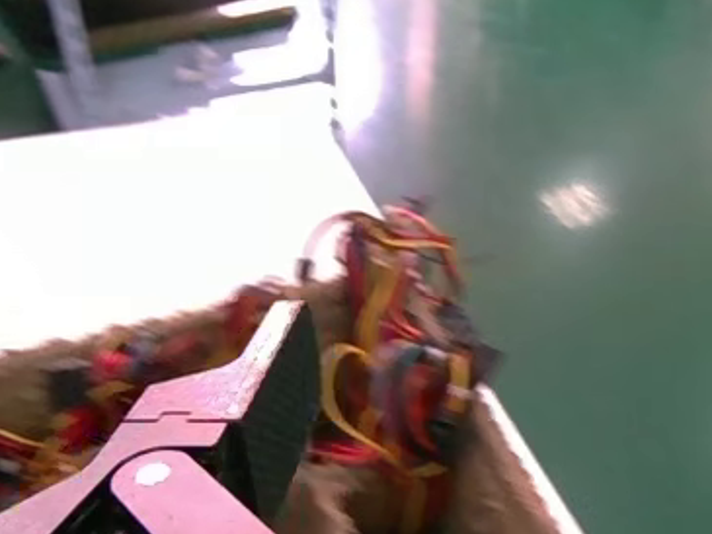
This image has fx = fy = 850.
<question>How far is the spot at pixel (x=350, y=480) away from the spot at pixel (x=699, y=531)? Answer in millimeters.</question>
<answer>1259 millimeters</answer>
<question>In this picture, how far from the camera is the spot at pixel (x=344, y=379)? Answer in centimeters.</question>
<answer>44.2 centimeters</answer>
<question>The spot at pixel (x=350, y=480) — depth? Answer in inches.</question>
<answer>17.1 inches</answer>
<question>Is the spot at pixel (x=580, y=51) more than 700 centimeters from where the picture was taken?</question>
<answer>nope</answer>
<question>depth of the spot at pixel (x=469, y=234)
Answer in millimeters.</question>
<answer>2117 millimeters</answer>
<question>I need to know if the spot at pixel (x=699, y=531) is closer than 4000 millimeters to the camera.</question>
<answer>yep</answer>
